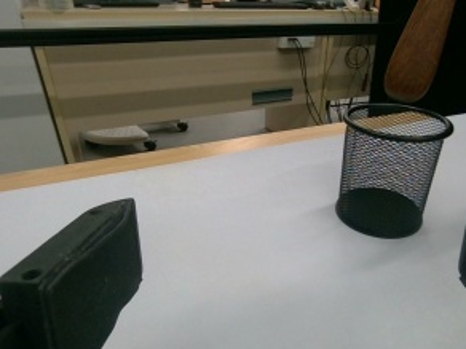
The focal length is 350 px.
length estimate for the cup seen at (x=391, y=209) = 120 millimetres.
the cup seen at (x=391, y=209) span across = 76 millimetres.
